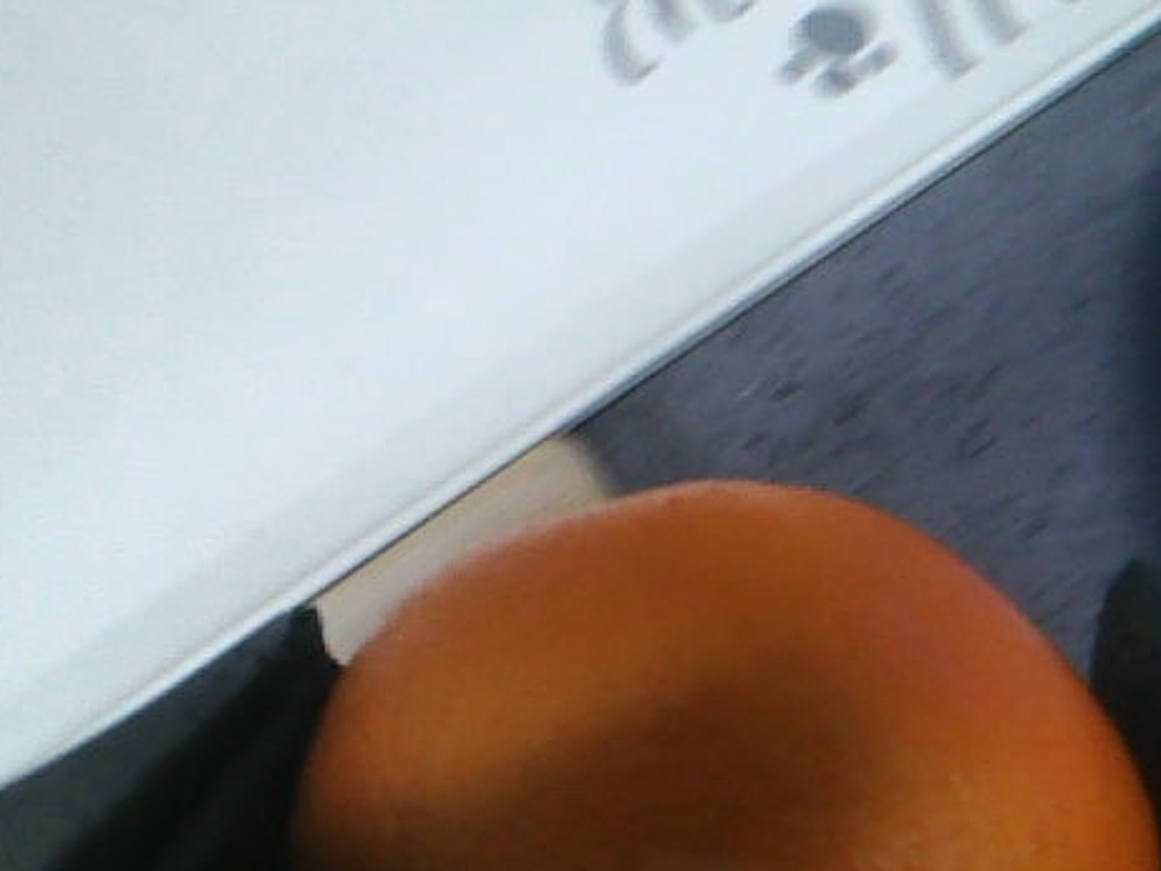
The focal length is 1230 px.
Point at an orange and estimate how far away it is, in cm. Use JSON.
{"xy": [711, 799], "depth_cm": 8.1}
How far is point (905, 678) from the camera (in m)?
0.086
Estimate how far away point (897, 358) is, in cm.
22.3
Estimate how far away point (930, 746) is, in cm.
8.3
